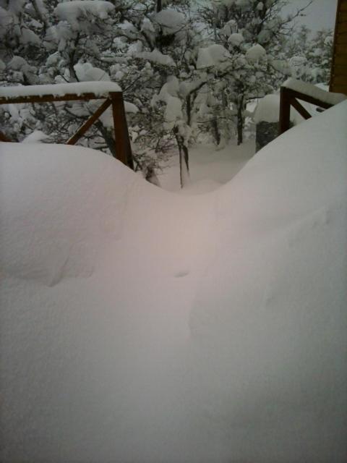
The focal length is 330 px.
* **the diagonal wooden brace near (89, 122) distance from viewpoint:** 3.0 m
